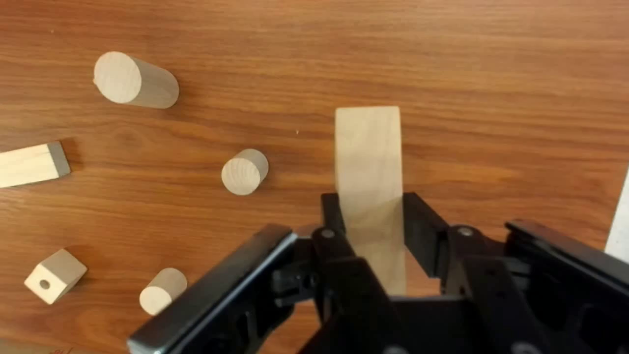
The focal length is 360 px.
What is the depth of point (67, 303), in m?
0.353
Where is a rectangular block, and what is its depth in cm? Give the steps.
Position in the image: (36, 163)
Edge pixels: (28, 147), (35, 182)
Size in pixels = √((35 − 28)² + (182 − 147)²) = 36 px
Physical size ≈ 3.0 cm
Depth = focal length × physical size / size in pixels = 360 × 3.0 / 36 = 30.0 cm
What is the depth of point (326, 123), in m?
0.283
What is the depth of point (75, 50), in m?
0.290
